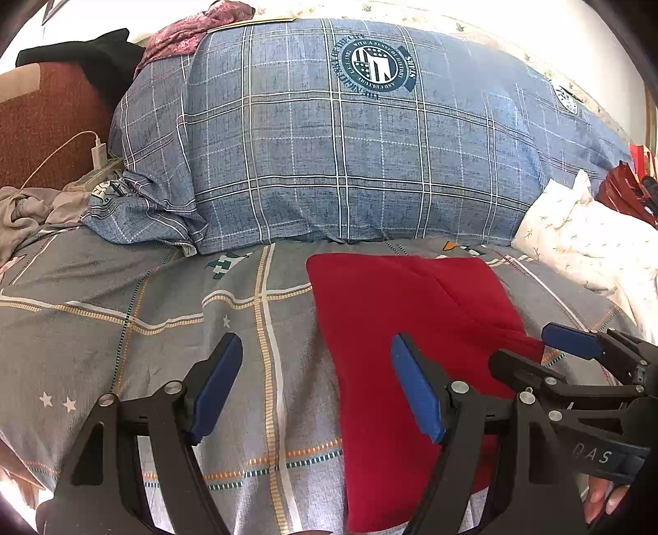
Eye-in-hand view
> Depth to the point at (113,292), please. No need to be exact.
I'd say 0.25 m.
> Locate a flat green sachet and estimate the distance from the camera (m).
I don't see a flat green sachet.
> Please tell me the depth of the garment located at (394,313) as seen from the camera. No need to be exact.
It's about 0.20 m away.
